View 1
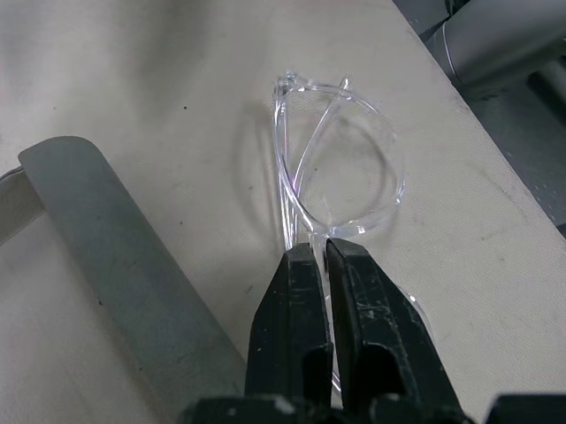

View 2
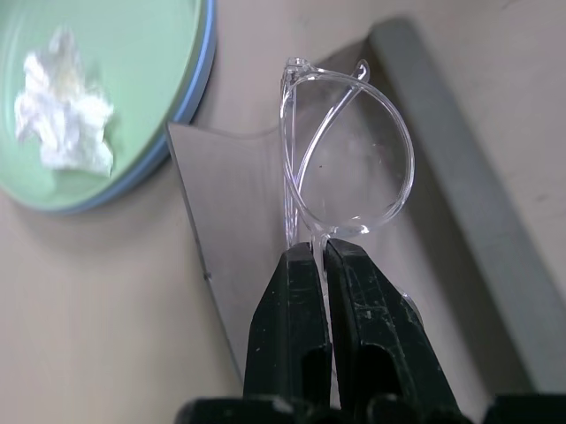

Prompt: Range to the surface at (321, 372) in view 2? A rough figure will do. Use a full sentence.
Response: Along the camera's viewing axis, the surface at (321, 372) in view 2 is 0.06 m out.

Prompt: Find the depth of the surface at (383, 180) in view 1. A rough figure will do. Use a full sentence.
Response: The distance between the camera and the surface at (383, 180) in view 1 comes out to 0.13 m.

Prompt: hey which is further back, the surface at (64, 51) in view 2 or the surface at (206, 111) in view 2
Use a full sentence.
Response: As for the surface at (64, 51) in view 2 and the surface at (206, 111) in view 2, the farther away is the surface at (64, 51) in view 2.

